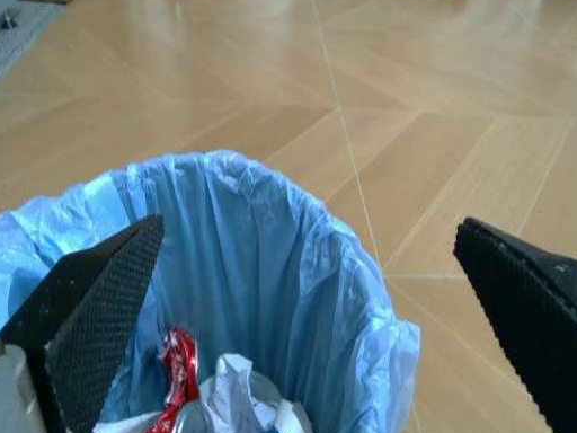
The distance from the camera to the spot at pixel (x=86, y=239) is twenty-eight centimetres.
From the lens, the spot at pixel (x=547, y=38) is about one hundred twenty-seven centimetres away.
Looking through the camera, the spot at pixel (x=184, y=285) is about thirty-five centimetres away.
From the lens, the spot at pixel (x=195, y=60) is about ninety-seven centimetres away.
